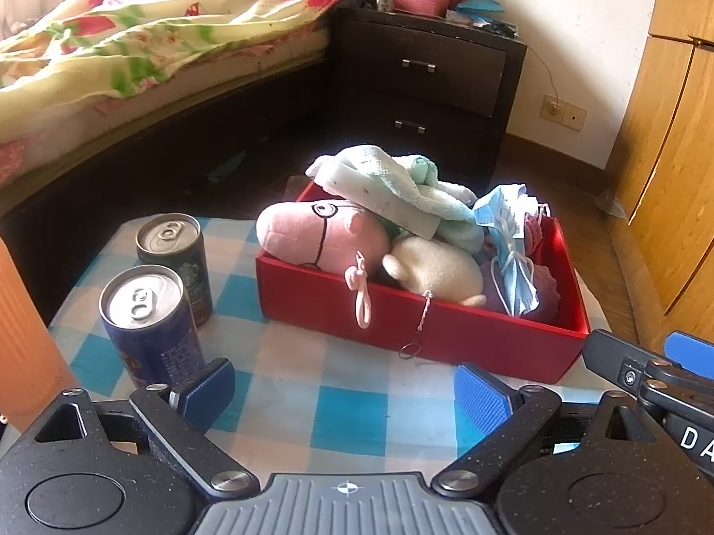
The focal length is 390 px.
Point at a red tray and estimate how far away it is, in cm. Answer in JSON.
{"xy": [297, 295], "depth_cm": 31.4}
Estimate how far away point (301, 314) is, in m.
0.33
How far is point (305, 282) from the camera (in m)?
0.30
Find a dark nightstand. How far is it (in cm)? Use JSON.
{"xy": [415, 84], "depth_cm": 96.0}
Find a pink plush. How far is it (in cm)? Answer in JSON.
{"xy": [323, 235], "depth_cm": 28.6}
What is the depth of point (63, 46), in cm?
45.6
